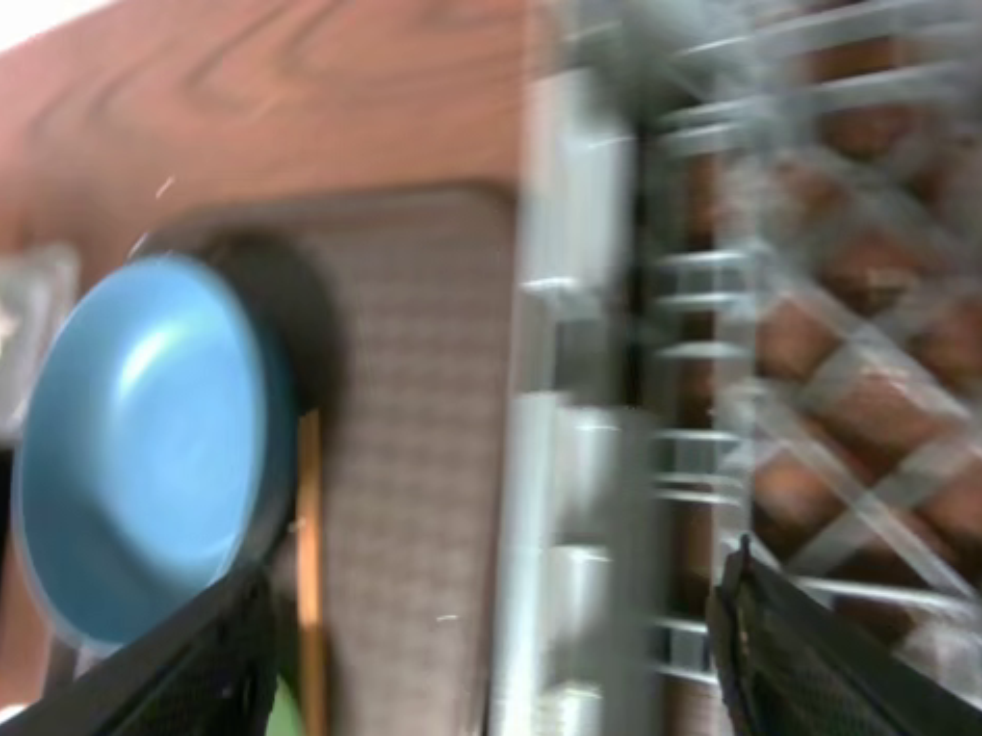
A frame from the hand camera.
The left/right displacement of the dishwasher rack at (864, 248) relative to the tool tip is 132 mm right.
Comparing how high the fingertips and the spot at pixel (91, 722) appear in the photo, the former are higher.
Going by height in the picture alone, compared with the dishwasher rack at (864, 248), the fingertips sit lower.
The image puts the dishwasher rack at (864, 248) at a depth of 233 mm.
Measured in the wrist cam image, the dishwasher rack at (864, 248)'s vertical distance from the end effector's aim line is 13 mm up.
